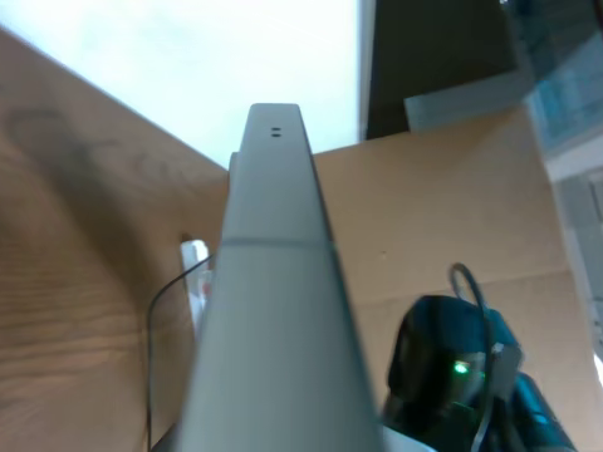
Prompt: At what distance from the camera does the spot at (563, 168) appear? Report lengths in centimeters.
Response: 296.4cm

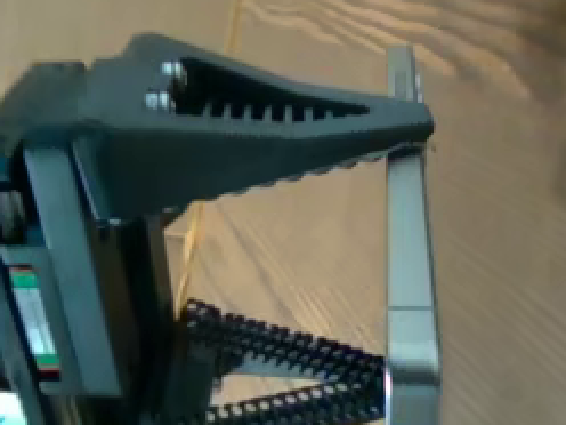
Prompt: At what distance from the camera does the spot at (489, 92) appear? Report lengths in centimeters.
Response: 33.2cm

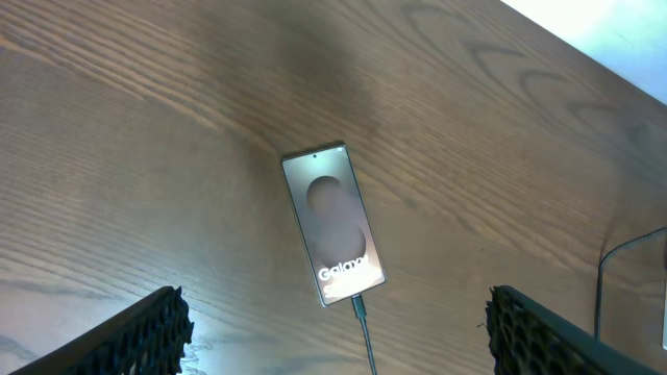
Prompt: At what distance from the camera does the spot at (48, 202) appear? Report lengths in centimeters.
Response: 29.7cm

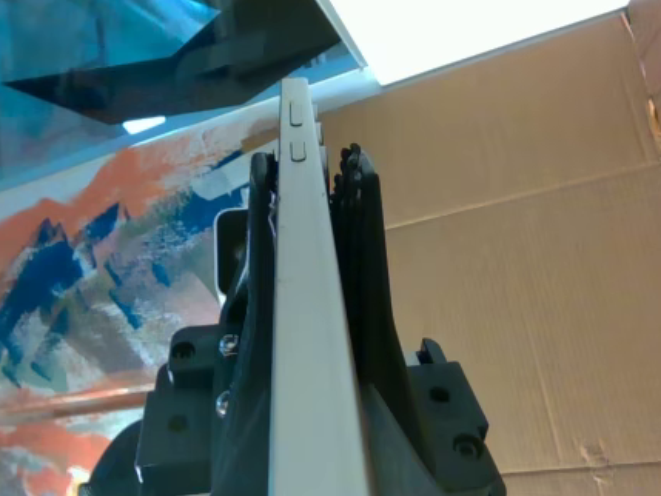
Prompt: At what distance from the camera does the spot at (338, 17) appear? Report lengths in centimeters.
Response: 61.4cm

